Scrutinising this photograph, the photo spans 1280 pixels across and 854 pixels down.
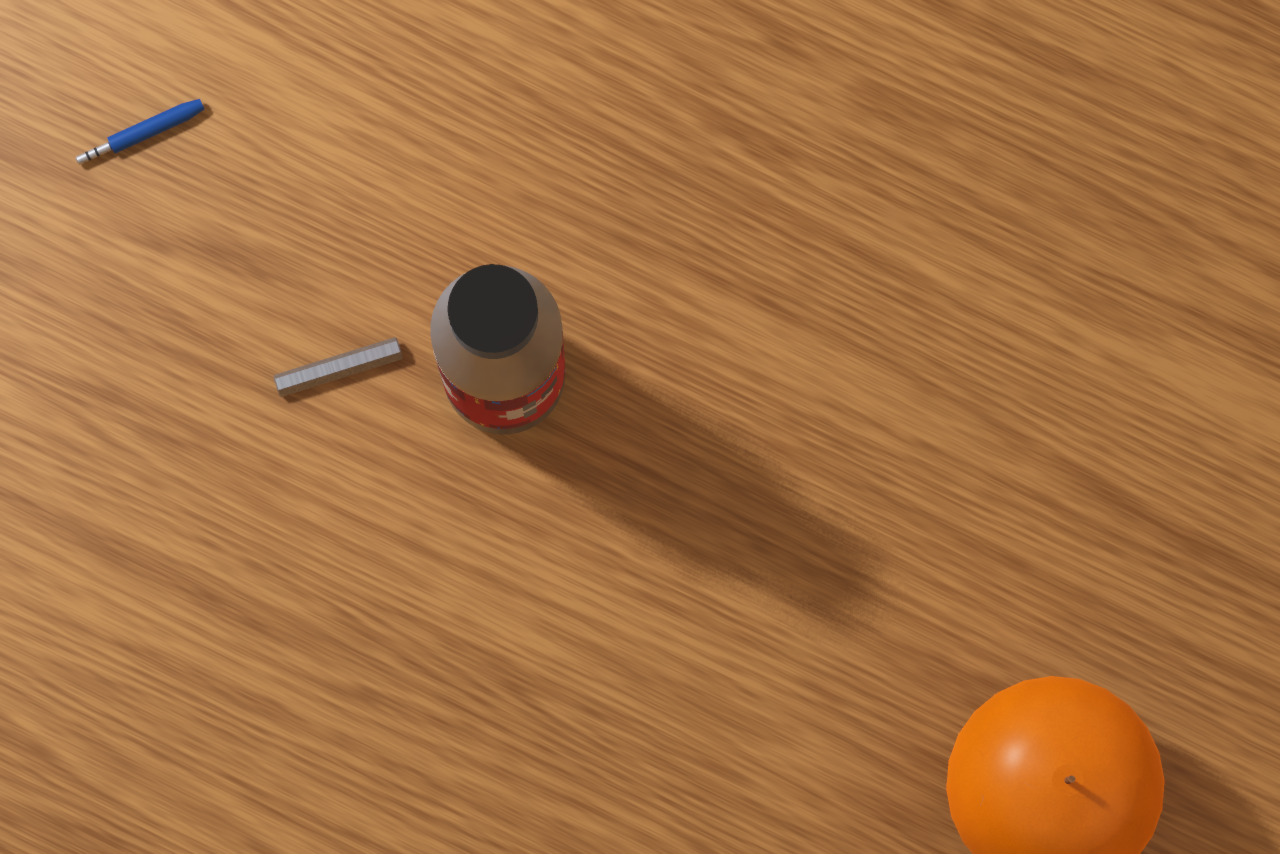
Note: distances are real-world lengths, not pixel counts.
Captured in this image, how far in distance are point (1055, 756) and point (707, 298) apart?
0.222 metres

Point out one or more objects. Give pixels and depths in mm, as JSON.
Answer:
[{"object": "plug", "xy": [145, 130], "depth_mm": 1331}]

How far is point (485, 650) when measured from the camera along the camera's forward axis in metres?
1.311

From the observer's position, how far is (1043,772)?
1.237 m

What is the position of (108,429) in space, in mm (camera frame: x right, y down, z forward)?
(-197, 1, 1322)

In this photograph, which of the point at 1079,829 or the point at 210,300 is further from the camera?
the point at 210,300

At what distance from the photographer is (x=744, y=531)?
131.9 cm

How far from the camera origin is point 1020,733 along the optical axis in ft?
4.082

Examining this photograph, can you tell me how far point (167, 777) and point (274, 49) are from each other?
275 mm

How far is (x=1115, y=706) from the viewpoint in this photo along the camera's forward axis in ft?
4.122

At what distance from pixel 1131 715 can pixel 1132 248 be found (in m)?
0.185

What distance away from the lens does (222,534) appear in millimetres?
1316

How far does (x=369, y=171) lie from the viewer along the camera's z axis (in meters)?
1.336

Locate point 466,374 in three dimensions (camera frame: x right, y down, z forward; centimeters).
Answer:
(-5.9, -1.8, 121.9)

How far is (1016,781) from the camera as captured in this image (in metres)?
1.239

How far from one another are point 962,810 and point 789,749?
0.263 ft

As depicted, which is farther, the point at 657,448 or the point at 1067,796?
the point at 657,448
